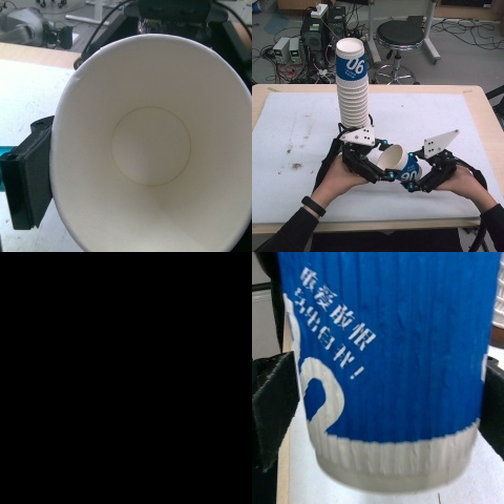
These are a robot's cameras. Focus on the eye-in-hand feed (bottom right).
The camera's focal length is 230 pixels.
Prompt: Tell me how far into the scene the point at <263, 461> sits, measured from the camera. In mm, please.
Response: 75 mm.

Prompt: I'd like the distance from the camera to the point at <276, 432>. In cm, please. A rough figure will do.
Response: 8 cm.

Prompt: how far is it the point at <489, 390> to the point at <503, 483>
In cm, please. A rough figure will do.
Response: 13 cm.

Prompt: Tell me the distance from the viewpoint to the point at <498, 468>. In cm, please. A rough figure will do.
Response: 18 cm.

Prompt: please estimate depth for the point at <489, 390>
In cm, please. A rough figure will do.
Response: 8 cm.

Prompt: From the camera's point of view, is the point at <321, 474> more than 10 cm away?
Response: Yes.

